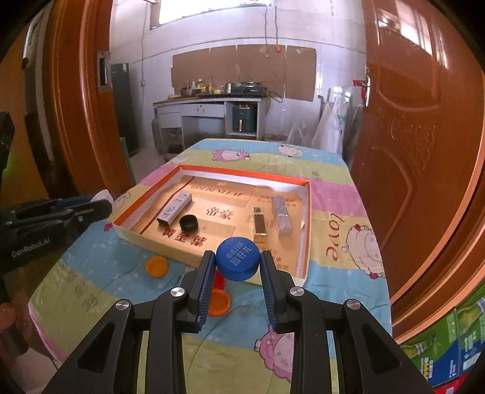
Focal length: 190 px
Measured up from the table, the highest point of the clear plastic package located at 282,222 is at 2.5 centimetres.
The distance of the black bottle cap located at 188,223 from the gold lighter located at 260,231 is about 11.6 centimetres.
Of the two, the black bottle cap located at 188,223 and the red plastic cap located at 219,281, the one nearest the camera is the red plastic cap.
